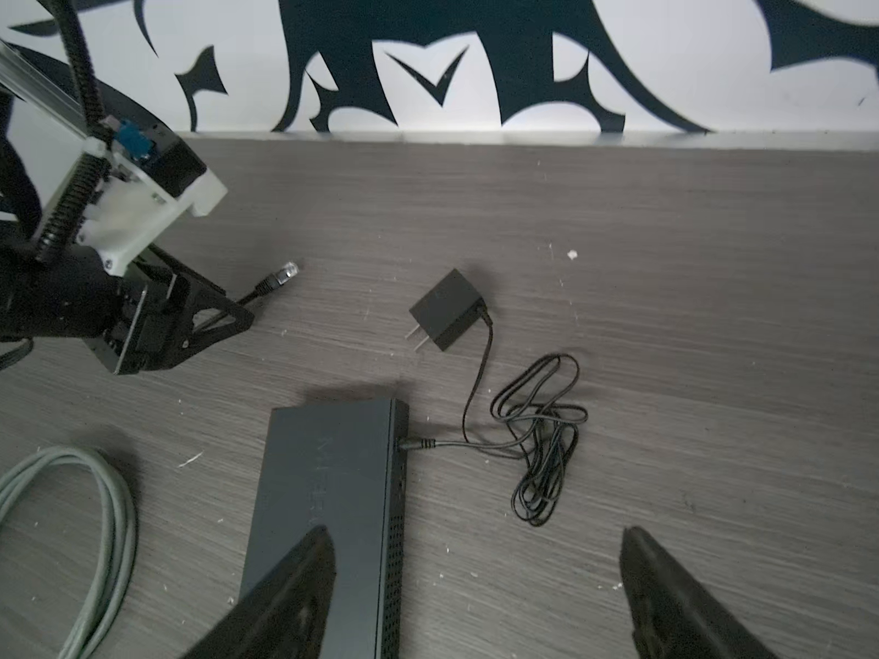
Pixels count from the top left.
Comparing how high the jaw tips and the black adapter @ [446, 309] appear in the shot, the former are lower.
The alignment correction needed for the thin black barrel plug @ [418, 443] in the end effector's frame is 4 cm to the left and 9 cm down.
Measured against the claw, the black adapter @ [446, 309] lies left.
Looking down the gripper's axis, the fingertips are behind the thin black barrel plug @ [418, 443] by 14 cm.
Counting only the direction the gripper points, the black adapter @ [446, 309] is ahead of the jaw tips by 20 cm.
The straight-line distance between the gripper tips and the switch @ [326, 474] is 20 cm.
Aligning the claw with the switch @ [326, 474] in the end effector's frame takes 10 cm to the left and 11 cm down.
